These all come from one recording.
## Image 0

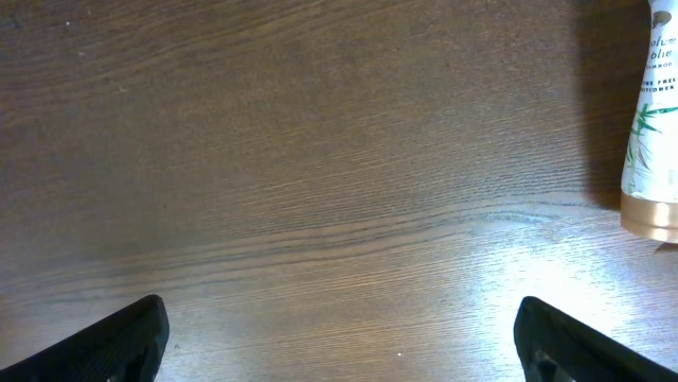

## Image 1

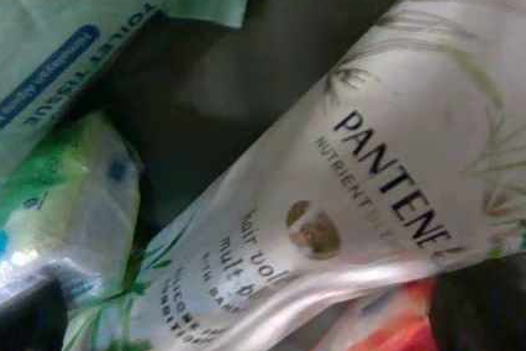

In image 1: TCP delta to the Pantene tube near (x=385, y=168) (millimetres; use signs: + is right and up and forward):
+26, +37, -5
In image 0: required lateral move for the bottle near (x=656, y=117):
right
